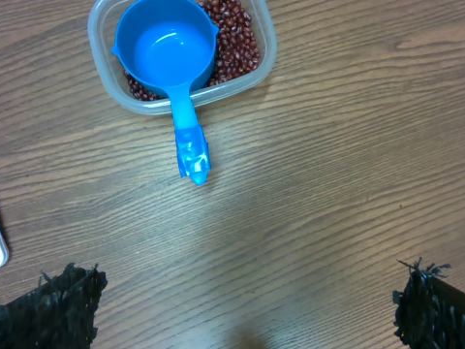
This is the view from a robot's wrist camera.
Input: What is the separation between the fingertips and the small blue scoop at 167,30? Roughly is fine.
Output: 30 cm
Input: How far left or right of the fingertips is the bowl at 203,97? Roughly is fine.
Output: 5 cm left
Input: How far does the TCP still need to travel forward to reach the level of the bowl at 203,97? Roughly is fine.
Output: 22 cm
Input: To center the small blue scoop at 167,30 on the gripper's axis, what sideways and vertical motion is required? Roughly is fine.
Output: 9 cm left, 7 cm up
